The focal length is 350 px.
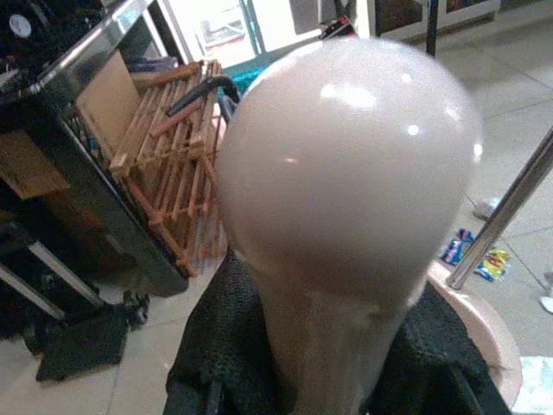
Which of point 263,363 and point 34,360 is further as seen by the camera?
point 34,360

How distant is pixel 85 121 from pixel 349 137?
90.5 centimetres

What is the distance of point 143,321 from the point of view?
1016 millimetres

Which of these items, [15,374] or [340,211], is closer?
[340,211]

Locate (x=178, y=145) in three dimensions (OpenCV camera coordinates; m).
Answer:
(-0.240, -0.146, 0.839)

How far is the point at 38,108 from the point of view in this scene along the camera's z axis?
26.75 inches

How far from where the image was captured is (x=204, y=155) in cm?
81.8

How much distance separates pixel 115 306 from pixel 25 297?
246 millimetres

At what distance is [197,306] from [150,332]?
1.065 metres

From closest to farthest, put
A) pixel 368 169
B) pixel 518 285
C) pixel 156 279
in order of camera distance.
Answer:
pixel 368 169 < pixel 518 285 < pixel 156 279

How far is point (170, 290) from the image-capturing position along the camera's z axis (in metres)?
1.074

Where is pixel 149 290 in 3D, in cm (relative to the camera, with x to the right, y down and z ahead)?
(-41.3, 26.3, 112.3)

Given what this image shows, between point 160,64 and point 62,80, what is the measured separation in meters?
0.638

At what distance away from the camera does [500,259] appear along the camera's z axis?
898mm

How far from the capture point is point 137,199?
88.5cm

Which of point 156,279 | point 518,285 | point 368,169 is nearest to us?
point 368,169

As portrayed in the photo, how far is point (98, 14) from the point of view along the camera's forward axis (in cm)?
104.2

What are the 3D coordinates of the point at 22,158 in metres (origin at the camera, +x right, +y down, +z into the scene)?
(-0.621, -0.118, 0.847)

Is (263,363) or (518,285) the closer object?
(263,363)

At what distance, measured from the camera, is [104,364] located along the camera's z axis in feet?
3.051

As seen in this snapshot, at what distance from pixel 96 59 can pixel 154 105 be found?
0.189 meters

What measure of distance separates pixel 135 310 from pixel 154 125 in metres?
0.517

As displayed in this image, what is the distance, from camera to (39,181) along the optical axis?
891 millimetres
